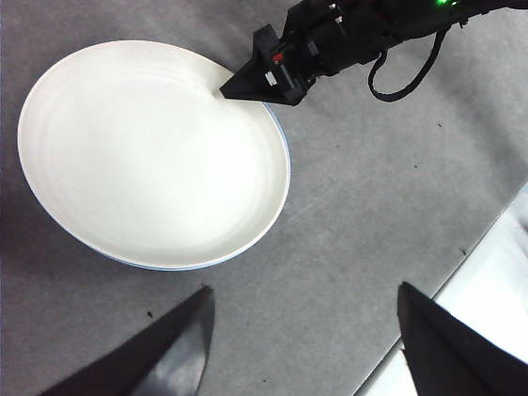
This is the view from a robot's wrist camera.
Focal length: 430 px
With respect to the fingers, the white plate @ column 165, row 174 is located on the left.
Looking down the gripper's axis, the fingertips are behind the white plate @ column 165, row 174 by 23.3 cm.
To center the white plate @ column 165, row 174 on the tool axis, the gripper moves 11.9 cm to the left and 3.8 cm down.
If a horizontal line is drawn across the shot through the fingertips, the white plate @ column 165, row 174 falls above it.
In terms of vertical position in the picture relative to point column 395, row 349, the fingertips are further up.
